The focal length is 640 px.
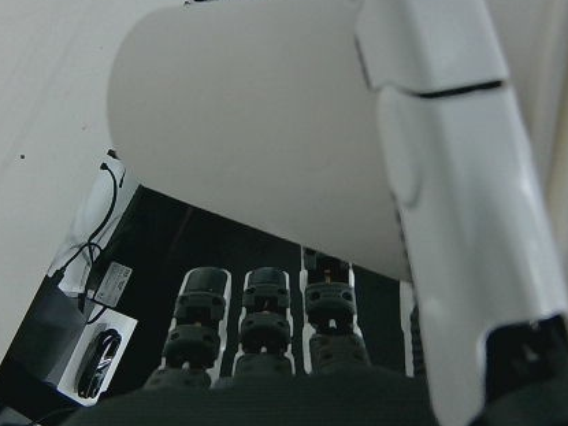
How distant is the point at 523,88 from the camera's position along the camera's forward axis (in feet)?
0.294

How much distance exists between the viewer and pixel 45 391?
624 millimetres

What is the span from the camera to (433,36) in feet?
0.266

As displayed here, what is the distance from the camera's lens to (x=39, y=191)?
0.487 meters

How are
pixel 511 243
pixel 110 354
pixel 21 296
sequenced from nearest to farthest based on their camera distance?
pixel 511 243, pixel 21 296, pixel 110 354

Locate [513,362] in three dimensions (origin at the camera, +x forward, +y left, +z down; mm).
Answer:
(73, -26, 17)

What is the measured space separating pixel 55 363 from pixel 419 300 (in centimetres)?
69.5

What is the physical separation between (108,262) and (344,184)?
680 mm

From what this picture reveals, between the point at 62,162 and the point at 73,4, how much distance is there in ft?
0.412

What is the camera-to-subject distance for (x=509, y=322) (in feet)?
0.242

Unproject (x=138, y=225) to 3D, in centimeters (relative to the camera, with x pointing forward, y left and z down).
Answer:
(76.9, 17.6, 1.5)

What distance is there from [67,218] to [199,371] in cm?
40.2

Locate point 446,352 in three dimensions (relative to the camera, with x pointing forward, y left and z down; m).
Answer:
(0.079, -0.020, 0.017)

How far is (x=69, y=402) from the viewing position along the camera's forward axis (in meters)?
0.620

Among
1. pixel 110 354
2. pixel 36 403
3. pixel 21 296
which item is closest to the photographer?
pixel 21 296

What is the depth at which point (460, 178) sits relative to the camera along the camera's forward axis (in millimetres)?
78

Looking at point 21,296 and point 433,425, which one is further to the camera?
point 21,296

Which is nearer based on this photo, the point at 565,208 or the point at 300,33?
the point at 565,208

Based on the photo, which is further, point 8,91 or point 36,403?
point 36,403

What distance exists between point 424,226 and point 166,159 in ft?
0.299

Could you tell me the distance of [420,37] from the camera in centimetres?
8.1

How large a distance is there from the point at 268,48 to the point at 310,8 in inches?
0.46

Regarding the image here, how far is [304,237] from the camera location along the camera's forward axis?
0.467ft
